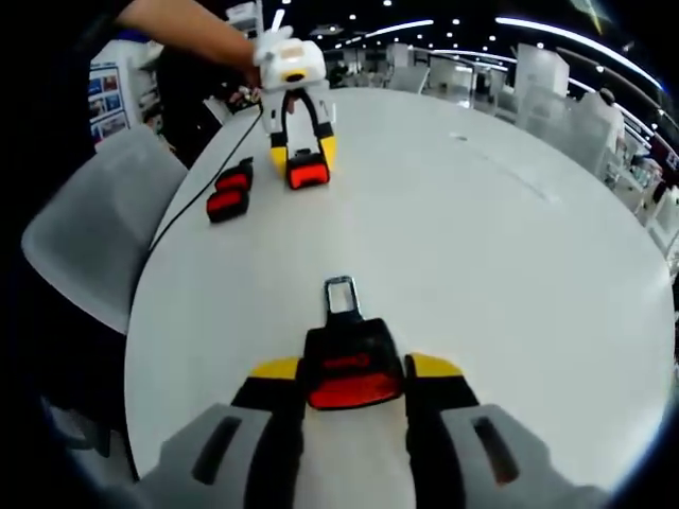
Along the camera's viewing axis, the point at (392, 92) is 1.075 metres out.
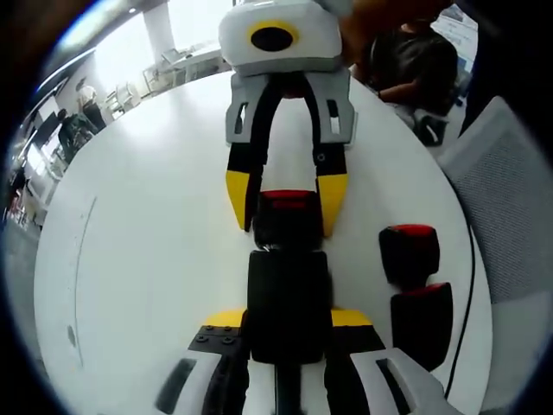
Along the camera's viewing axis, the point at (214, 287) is 0.130 metres out.
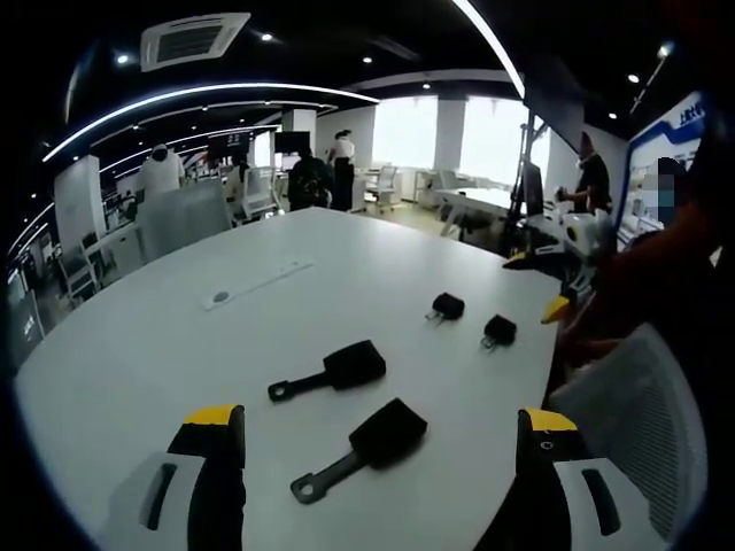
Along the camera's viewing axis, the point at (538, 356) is 0.334 metres out.
